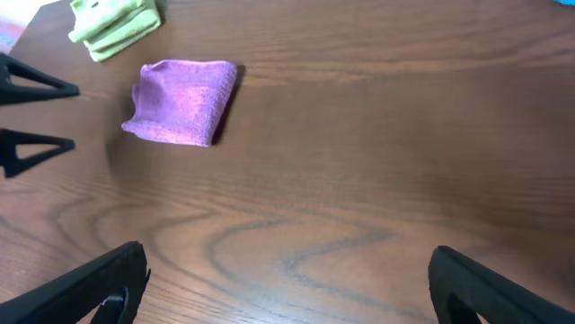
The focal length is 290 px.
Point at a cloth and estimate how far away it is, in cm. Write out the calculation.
Location: (182, 90)
Endpoints: (167, 142), (190, 61)
Span in the image = √((190 − 167)² + (142 − 61)²) = 84 px
Physical span ≈ 12.3 cm
Depth = focal length × physical span ÷ span in the image = 290 × 12.3 ÷ 84 = 42.5 cm
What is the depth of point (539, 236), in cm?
23.2
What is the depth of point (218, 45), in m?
0.470
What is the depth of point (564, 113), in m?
0.259
